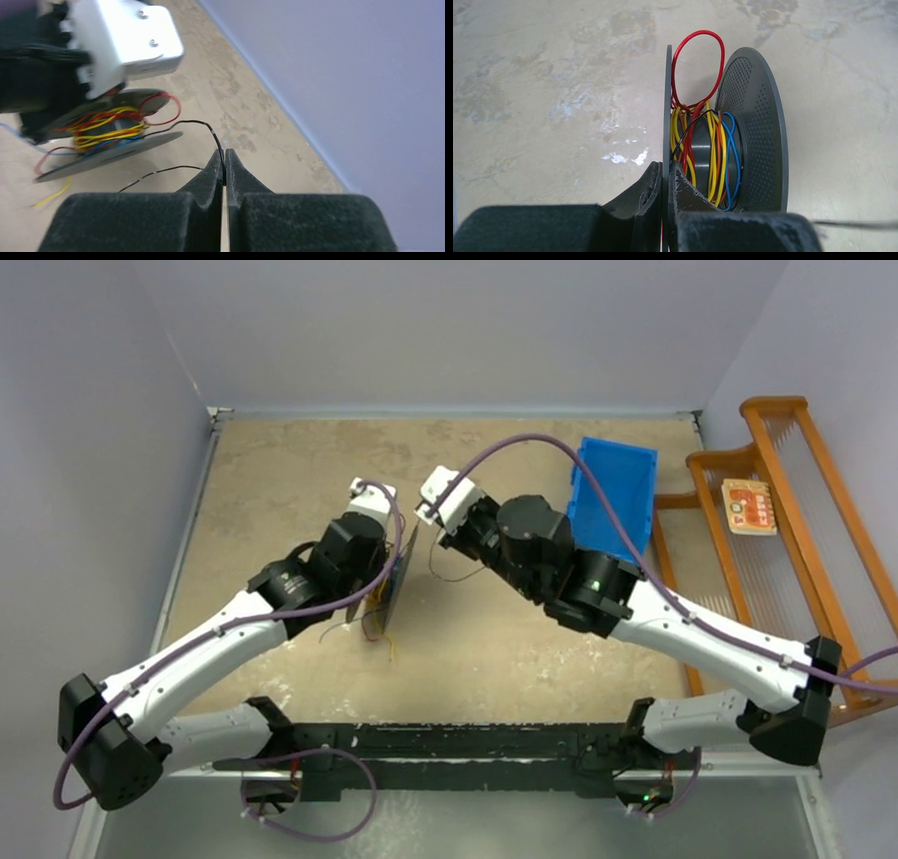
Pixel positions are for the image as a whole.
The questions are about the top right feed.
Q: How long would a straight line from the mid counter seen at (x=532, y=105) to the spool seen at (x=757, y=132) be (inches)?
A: Roughly 14.5 inches.
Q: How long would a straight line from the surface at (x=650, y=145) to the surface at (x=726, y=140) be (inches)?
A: Roughly 7.1 inches.
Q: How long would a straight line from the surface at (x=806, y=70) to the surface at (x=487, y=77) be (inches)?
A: Roughly 20.4 inches.
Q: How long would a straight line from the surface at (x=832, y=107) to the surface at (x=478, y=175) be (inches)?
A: Roughly 22.0 inches.
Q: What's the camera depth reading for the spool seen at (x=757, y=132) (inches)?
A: Around 6.1 inches.
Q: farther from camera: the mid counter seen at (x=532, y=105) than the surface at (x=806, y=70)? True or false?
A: True
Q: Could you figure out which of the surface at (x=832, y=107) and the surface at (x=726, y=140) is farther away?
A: The farther one is the surface at (x=832, y=107).
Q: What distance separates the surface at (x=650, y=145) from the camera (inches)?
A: I'd say 13.2 inches.
